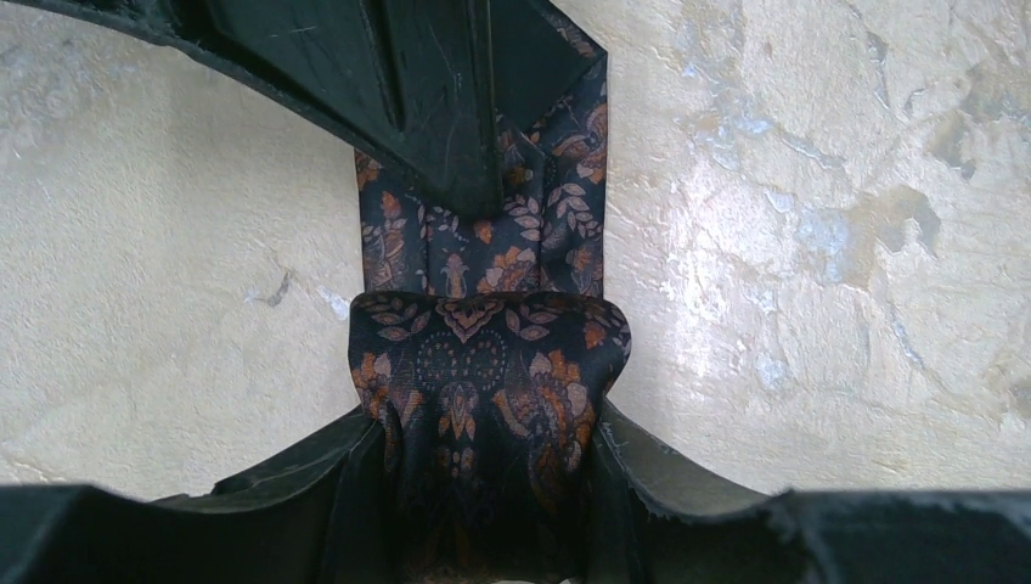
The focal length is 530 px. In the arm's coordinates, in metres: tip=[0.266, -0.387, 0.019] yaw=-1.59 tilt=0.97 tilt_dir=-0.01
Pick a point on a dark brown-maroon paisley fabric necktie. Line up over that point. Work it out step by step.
Dark brown-maroon paisley fabric necktie: at (488, 355)
Where the gripper would land: (496, 380)
Gap right in the picture ≈ 0.000 m
Gap up in the picture ≈ 0.007 m
Picture right, in the arm's axes = (cos(yaw), sin(yaw)) = (cos(-1.59), sin(-1.59)) = (-0.019, -1.000)
Picture up, in the arm's axes = (-sin(yaw), cos(yaw)) = (1.000, -0.019)
Move = gap right · picture right + gap up · picture up = 0.000 · (-0.019, -1.000) + 0.007 · (1.000, -0.019) = (0.007, 0.000) m
Target = tip + move = (0.266, -0.387) + (0.007, 0.000) = (0.273, -0.387) m
Length of the move = √(0.007² + 0.000²) = 0.007 m
Already lined up (within 0.02 m)? 0.007 < 0.02, so yes
